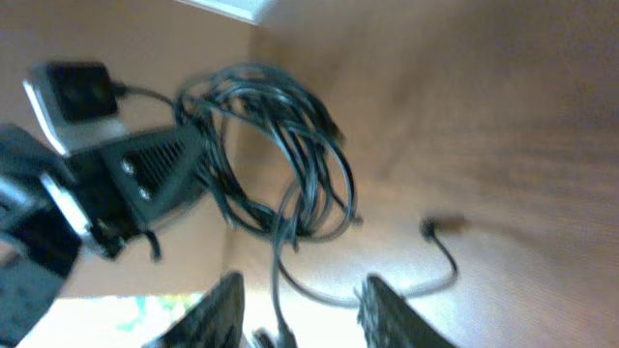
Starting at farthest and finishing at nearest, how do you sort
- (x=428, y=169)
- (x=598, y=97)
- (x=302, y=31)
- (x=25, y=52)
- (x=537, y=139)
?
(x=25, y=52) → (x=302, y=31) → (x=428, y=169) → (x=537, y=139) → (x=598, y=97)

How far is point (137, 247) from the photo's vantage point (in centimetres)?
84.8

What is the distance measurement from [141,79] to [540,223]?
87.1 cm

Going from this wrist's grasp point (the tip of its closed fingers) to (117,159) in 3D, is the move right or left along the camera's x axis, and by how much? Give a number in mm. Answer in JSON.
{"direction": "left", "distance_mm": 127}

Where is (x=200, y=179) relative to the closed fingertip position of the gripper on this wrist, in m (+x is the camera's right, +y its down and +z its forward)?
(-0.077, -0.030, 0.132)

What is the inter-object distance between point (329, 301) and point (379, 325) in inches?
13.83

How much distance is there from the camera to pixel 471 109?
25.8 cm

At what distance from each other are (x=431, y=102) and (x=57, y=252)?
13.99 inches

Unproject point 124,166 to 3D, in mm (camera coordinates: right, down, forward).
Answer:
(-122, -4, 210)

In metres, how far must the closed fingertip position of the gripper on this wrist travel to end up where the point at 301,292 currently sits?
0.401

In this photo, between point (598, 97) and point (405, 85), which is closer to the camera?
point (598, 97)

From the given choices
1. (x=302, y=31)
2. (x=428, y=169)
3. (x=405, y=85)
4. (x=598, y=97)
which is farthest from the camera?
(x=302, y=31)

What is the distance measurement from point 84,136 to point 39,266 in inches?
4.59

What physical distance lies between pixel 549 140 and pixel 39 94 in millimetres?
336

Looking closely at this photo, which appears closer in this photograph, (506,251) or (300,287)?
(506,251)

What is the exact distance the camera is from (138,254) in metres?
0.850

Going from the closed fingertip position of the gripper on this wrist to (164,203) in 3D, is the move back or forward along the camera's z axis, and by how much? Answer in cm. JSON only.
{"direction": "forward", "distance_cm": 11.9}

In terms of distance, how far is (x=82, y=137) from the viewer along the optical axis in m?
0.220

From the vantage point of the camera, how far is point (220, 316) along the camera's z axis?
0.068 m

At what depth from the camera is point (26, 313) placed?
24.8cm

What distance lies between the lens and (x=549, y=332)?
189 millimetres

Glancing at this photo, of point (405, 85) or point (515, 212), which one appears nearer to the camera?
point (515, 212)

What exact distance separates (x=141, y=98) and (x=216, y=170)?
0.709 meters

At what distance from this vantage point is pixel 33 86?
20.4cm

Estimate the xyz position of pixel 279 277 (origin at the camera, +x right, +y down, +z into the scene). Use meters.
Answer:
(-0.048, 0.183, 0.547)

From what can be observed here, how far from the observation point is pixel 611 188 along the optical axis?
0.173 m

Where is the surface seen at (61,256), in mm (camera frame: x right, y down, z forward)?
(-206, 70, 261)
